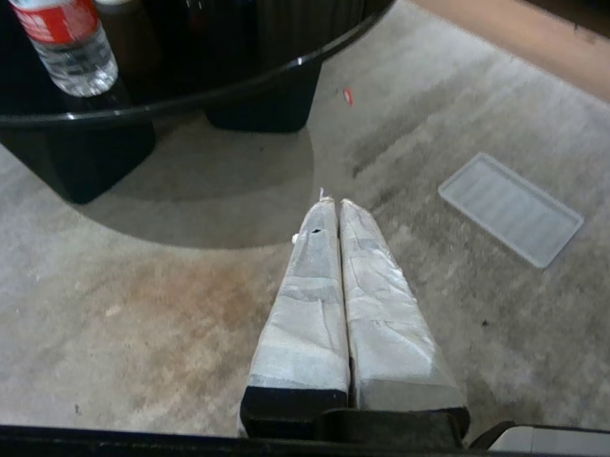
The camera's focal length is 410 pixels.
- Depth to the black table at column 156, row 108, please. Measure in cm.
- 41.7 centimeters from the camera.
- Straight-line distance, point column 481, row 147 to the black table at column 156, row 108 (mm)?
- My estimate is 838 millimeters.
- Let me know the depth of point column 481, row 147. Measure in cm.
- 101.4 centimeters from the camera.
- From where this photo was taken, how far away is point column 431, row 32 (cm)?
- 129.8 centimeters, roughly.
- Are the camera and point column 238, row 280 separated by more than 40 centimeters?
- yes
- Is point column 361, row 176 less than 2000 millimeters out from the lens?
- yes
